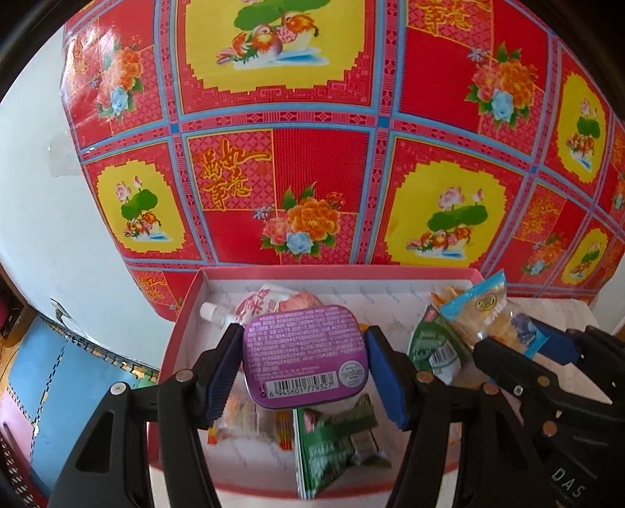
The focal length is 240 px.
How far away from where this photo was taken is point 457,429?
119 millimetres

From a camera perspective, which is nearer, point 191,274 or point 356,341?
point 356,341

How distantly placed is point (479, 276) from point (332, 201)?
171 mm

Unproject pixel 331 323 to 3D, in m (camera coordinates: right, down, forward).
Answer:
(0.014, 0.027, 0.110)

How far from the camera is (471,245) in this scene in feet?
0.610

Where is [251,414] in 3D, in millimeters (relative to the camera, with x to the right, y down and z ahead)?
(-31, 91, 125)

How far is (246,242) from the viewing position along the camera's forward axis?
0.211 m

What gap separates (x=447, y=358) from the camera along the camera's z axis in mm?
140

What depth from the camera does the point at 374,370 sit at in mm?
96

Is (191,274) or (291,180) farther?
(191,274)

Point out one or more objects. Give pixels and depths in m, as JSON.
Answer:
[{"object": "pink pouch", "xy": [274, 303], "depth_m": 0.179}, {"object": "purple tin", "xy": [307, 354], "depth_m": 0.101}, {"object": "green packet", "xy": [336, 442], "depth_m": 0.097}, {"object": "red flowered sheet", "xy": [313, 156], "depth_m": 0.152}, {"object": "pink-rimmed box", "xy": [176, 340], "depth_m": 0.156}]

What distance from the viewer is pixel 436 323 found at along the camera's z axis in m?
0.161

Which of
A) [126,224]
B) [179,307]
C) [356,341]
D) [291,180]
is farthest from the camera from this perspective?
[179,307]

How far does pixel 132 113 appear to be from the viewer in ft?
0.407

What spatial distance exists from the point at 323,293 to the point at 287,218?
0.255 ft

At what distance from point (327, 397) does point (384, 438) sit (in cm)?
8.5

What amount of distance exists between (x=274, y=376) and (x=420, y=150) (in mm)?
166

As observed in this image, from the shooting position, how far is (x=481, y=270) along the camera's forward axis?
206mm
